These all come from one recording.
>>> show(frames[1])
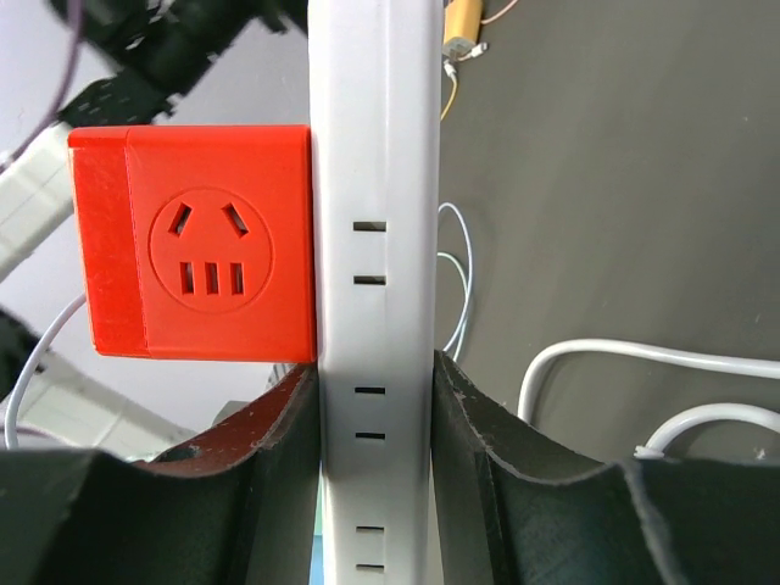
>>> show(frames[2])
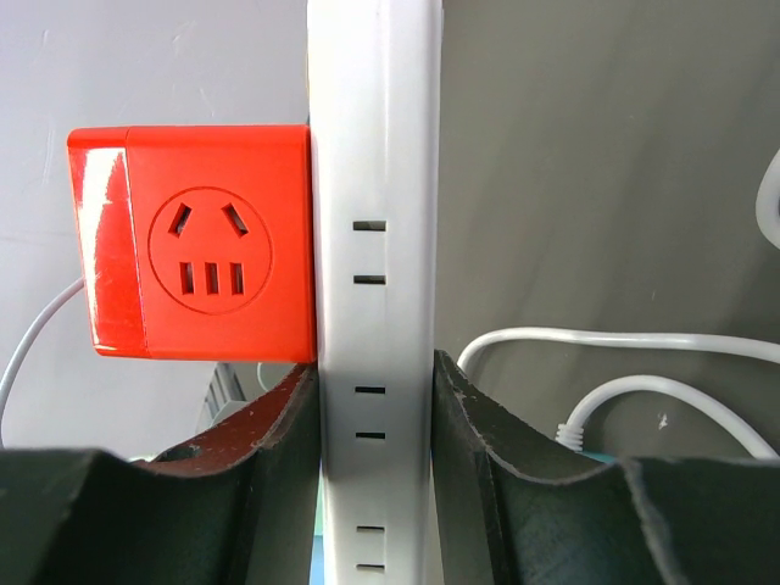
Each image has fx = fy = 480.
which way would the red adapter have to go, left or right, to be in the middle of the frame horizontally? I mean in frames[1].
right
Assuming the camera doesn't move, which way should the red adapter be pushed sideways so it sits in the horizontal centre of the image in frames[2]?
right
